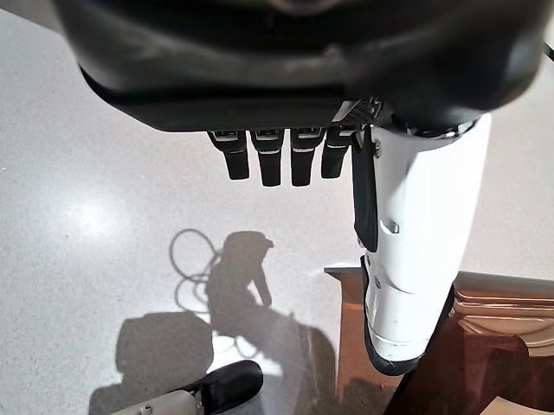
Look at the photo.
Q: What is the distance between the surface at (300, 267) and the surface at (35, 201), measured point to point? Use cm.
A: 54.1 cm
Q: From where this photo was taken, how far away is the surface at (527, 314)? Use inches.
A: 13.2 in
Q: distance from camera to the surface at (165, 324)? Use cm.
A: 51.1 cm
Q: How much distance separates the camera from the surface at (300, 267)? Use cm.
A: 60.5 cm
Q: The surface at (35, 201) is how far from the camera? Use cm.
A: 54.1 cm
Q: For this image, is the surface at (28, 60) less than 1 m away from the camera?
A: yes
